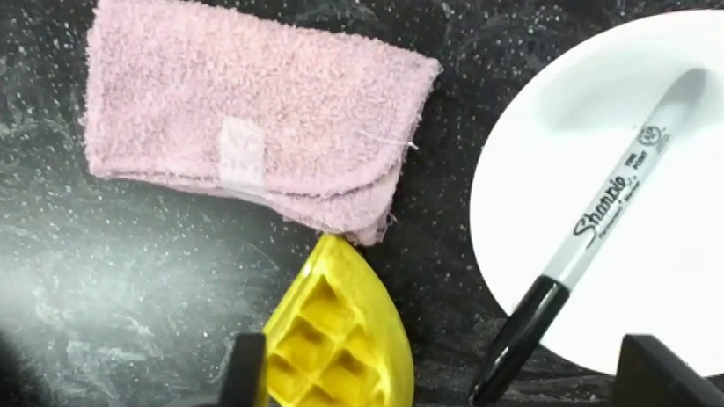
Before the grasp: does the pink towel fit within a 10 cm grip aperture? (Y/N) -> Y
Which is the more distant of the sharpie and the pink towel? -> pink towel
